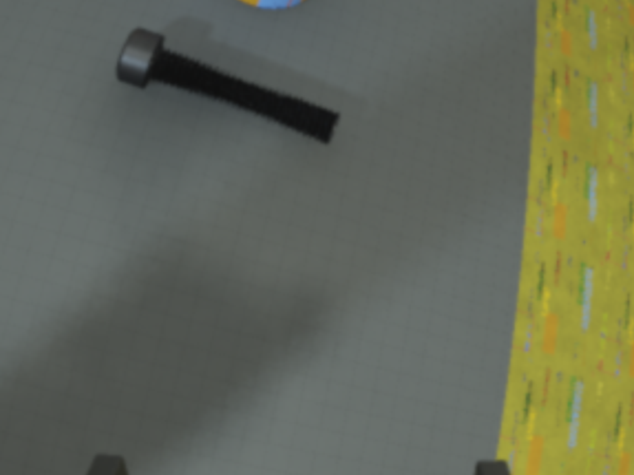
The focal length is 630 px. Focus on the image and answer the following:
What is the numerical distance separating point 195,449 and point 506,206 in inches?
9.28

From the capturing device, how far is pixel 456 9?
0.42m

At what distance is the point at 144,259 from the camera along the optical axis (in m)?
0.31

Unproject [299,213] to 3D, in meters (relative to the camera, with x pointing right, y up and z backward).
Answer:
(-0.010, 0.013, -0.339)

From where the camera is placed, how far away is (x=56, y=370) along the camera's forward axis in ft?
0.92

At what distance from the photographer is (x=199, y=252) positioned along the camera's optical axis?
317mm

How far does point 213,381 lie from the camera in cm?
30.1

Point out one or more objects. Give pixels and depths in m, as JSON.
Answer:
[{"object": "bolt", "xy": [199, 78], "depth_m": 0.321}]

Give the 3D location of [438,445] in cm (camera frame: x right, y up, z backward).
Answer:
(6.6, -11.3, -32.5)

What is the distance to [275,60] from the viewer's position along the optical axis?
0.36 meters

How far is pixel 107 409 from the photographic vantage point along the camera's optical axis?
281 mm

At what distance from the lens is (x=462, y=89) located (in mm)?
398
